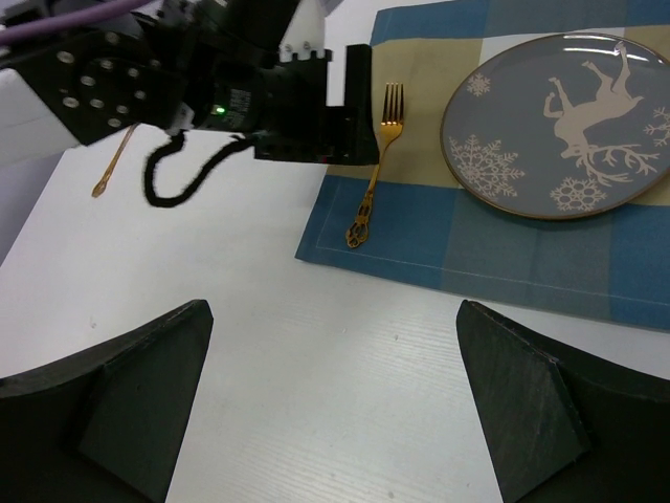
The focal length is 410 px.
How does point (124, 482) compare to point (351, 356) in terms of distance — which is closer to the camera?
point (124, 482)

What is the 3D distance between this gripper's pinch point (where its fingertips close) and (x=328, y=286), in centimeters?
28.8

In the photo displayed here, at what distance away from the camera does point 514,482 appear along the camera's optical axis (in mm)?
101

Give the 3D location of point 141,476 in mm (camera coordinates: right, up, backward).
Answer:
(-45, -54, -97)

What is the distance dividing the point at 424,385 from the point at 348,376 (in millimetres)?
72

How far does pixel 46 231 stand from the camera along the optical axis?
677 millimetres

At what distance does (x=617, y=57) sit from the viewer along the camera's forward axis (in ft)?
1.30

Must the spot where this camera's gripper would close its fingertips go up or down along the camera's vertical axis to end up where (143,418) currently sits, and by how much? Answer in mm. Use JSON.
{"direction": "down", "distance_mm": 20}

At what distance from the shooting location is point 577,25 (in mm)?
434

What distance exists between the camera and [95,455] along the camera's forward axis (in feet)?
0.26

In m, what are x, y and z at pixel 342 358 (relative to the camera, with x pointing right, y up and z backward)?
(0.011, -0.105, -0.400)

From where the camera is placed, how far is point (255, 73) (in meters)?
0.28

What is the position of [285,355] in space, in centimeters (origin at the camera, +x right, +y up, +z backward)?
(-4.7, -10.9, -42.5)

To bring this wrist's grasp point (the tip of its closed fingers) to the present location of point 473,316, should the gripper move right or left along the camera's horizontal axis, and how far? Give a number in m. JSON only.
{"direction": "right", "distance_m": 0.045}

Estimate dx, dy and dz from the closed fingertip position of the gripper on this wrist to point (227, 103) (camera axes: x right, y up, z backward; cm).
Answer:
(-6.7, 11.5, -11.6)

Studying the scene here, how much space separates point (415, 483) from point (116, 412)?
1.038ft

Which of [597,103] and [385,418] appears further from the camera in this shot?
[597,103]

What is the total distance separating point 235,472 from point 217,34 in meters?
0.38

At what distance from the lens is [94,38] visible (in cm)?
20.5

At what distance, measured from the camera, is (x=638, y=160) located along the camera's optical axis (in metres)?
0.35

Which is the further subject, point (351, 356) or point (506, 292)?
point (351, 356)

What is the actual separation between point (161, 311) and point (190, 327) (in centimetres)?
42.2

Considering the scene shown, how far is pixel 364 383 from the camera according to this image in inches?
15.08

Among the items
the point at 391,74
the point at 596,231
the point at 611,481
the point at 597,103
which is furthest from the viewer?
the point at 391,74

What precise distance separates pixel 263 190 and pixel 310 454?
30.9 cm

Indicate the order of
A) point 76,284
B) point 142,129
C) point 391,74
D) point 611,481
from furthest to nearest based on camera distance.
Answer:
point 142,129 → point 76,284 → point 391,74 → point 611,481

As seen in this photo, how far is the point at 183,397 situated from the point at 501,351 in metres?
0.09
